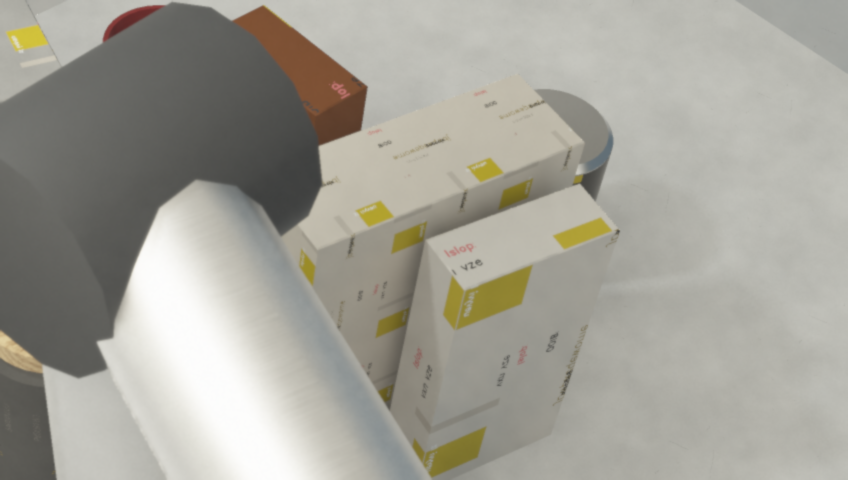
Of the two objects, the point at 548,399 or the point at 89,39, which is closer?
the point at 548,399

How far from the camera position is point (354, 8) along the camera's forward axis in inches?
46.04

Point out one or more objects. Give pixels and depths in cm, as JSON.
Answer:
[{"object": "box", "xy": [499, 329], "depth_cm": 80.7}]

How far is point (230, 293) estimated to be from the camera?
0.47 meters

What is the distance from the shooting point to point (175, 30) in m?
0.52

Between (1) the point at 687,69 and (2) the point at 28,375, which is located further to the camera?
(1) the point at 687,69

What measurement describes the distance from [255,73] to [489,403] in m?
0.38

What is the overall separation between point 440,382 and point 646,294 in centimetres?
24.6

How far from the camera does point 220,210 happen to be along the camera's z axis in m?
0.49

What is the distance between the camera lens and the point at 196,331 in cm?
46.9

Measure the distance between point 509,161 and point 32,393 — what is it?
0.855 ft

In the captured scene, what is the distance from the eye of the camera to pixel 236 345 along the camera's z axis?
465mm

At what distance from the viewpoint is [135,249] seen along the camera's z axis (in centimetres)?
48.0

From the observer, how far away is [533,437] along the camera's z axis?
92.1 centimetres

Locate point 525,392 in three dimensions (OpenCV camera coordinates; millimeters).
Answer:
(56, 84, 874)

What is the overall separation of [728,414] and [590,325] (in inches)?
3.97

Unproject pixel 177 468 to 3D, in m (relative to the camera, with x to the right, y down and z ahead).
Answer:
(-0.073, 0.067, 0.469)

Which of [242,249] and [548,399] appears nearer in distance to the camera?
[242,249]
